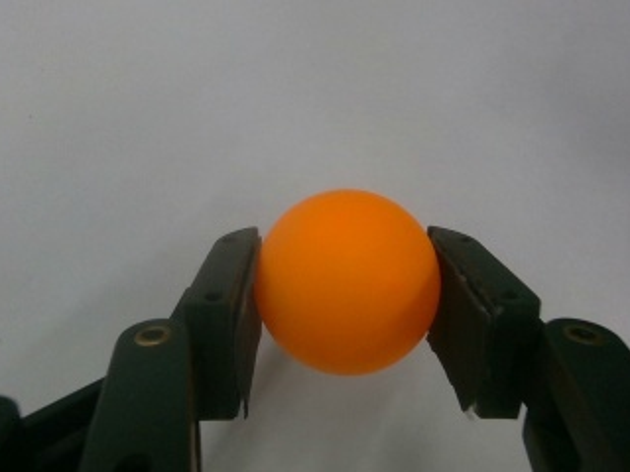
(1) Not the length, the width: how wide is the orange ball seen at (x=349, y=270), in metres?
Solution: approximately 0.034 metres
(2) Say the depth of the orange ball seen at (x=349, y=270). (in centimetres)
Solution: approximately 6.8 centimetres
